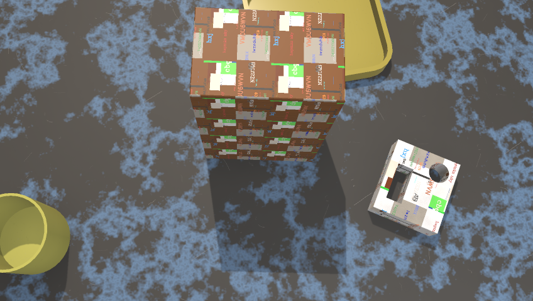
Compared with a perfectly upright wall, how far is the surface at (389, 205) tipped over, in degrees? about 90°
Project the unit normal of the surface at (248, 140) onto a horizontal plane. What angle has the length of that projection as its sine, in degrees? about 90°
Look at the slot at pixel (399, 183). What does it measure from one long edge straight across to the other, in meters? about 0.020 metres
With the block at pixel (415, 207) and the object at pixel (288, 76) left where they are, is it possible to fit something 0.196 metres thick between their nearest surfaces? no
